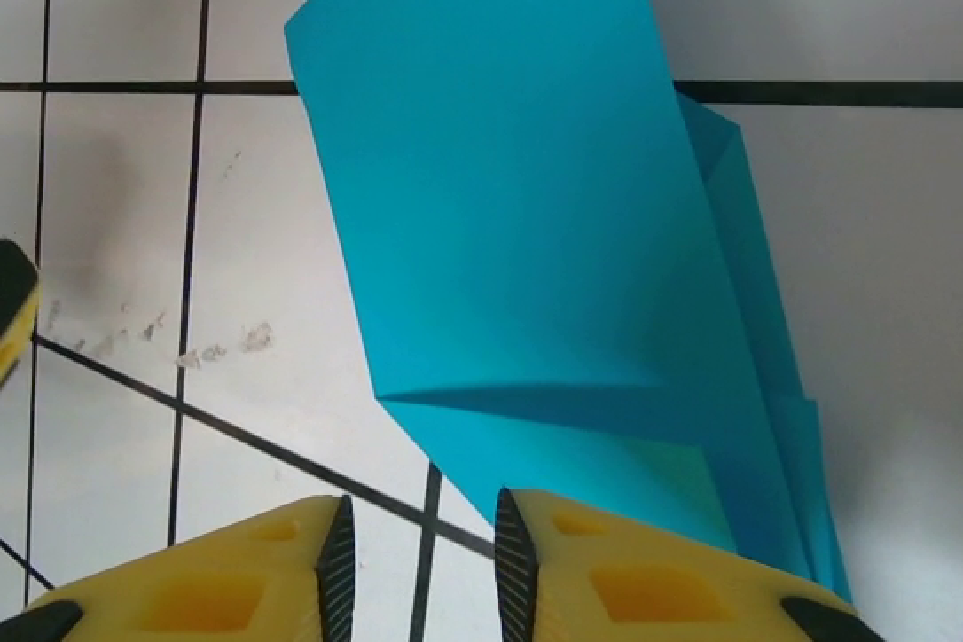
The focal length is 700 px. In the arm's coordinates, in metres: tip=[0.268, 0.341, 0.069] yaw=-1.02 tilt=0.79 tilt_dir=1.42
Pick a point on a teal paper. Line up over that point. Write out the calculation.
Teal paper: pixel (543, 289)
Spot straight below the gripper: (577, 456)
Gap right in the picture ≈ -0.005 m
Gap up in the picture ≈ 0.030 m
Picture right, in the arm's axes = (cos(yaw), sin(yaw)) = (cos(-1.02), sin(-1.02)) = (0.523, -0.852)
Picture up, in the arm's axes = (-sin(yaw), cos(yaw)) = (0.852, 0.523)
Move = gap right * picture right + gap up * picture up = -0.005 * (0.523, -0.852) + 0.030 * (0.852, 0.523) = (0.023, 0.020) m
Goal = tip + move = (0.268, 0.341) + (0.023, 0.020) = (0.291, 0.361) m
Length of the move = sqrt(0.023^2 + 0.020^2) = 0.030 m
Lined up already (within 0.02 m)? 0.030 >= 0.02, so no
